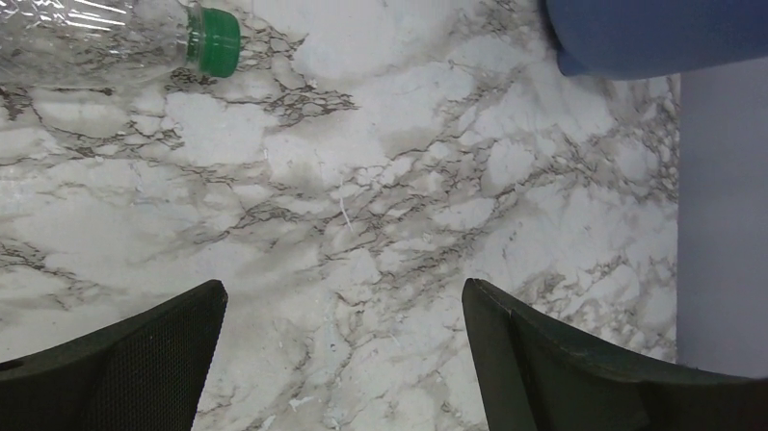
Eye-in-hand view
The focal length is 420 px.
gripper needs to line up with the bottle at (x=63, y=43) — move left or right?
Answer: Left
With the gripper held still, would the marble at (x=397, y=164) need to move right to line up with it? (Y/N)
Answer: N
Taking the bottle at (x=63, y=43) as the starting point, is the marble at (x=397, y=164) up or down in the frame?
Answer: Down
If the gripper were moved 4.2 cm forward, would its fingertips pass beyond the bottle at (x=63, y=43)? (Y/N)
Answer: N
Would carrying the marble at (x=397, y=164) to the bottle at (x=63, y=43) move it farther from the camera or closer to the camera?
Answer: Closer
